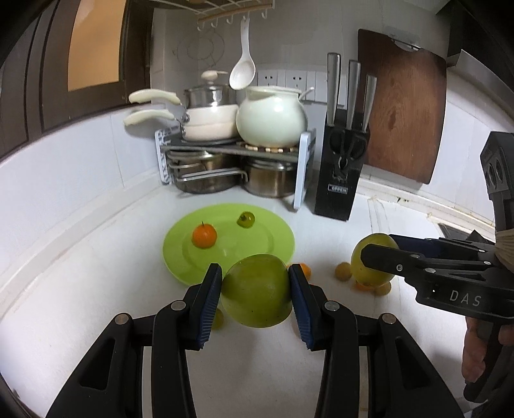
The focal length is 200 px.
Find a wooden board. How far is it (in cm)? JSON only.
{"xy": [407, 113], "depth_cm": 34.1}
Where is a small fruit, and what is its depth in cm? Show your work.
Pixel: (204, 237)
Opposite edges: (192, 232), (216, 239)
Size in pixels = √((216 - 192)² + (239 - 232)²) = 25 px
True size ≈ 4.0 cm
Distance = focal length × true size / size in pixels = 200 × 4.0 / 25 = 32.0 cm
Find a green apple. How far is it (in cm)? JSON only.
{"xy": [256, 292], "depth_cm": 10.3}
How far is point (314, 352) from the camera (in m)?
0.182
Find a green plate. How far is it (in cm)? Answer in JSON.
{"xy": [270, 235], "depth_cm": 34.9}
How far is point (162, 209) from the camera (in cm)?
44.1
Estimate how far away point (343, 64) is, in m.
0.369
